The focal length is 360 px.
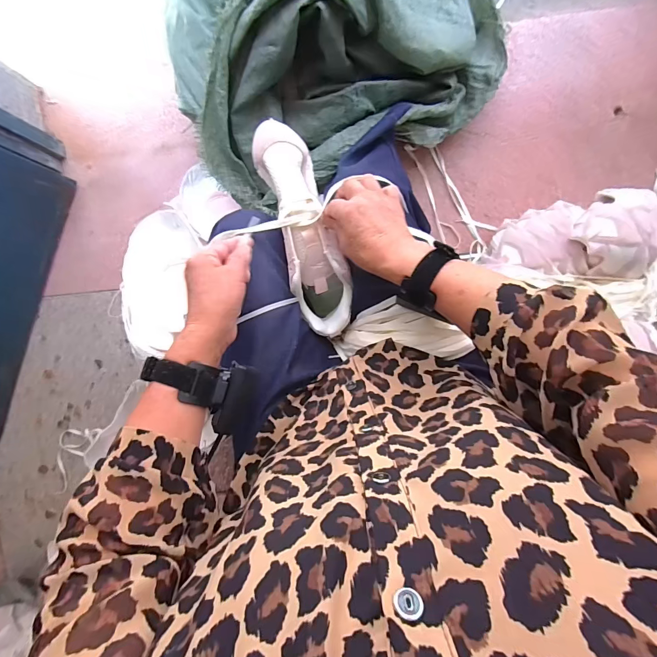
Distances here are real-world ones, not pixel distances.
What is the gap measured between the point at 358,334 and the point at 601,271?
0.545 m

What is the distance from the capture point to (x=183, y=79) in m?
0.703

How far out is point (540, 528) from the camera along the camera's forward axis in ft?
0.543

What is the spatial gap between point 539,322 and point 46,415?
1.122 meters

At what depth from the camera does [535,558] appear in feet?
0.510

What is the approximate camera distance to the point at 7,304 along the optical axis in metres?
0.811

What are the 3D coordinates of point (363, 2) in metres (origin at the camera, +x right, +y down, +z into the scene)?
(0.053, -0.499, 0.548)

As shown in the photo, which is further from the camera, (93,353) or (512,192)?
(93,353)

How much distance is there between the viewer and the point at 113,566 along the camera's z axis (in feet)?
0.784

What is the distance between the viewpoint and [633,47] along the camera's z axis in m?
0.816

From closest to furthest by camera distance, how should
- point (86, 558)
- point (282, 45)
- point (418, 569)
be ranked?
point (418, 569)
point (86, 558)
point (282, 45)

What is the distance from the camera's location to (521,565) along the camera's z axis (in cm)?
15.4

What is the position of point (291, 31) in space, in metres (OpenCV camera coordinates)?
(-0.056, -0.448, 0.542)

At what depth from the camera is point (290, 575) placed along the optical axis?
0.178 metres

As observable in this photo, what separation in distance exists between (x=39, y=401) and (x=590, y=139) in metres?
1.485

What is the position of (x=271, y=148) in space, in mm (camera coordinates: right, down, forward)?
(-63, -201, 400)

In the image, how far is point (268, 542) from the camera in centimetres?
19.9

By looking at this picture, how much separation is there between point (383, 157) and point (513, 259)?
376 mm

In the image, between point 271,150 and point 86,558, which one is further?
point 271,150

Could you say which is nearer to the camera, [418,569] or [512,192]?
[418,569]

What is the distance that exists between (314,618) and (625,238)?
0.768 metres

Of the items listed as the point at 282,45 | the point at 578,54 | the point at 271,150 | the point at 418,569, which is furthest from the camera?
the point at 578,54

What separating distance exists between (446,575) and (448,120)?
82.9 centimetres
